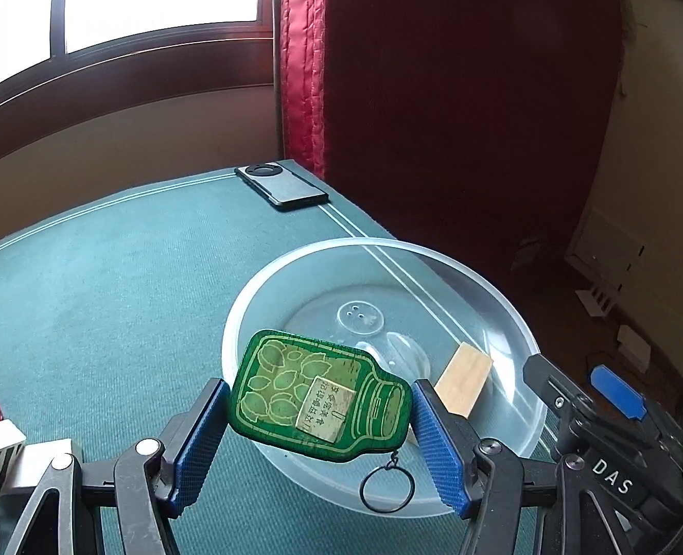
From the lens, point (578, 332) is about 50 inches away.
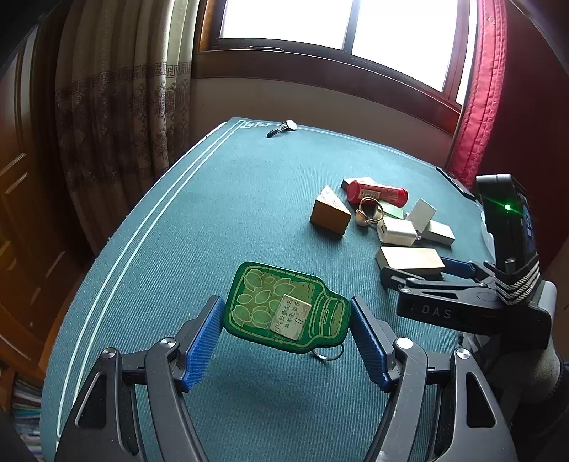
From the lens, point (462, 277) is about 7 inches away.
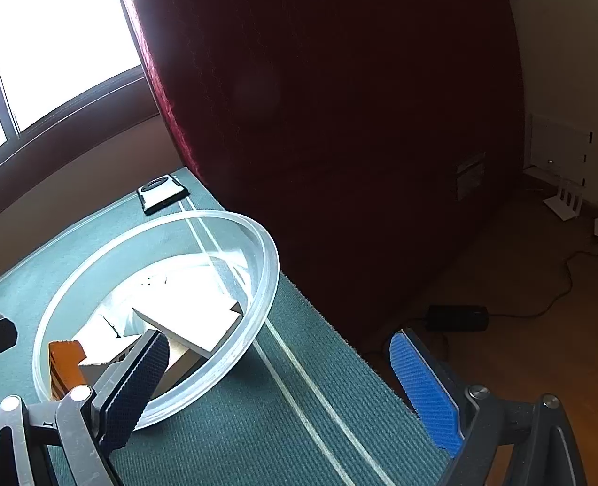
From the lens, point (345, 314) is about 32 inches away.
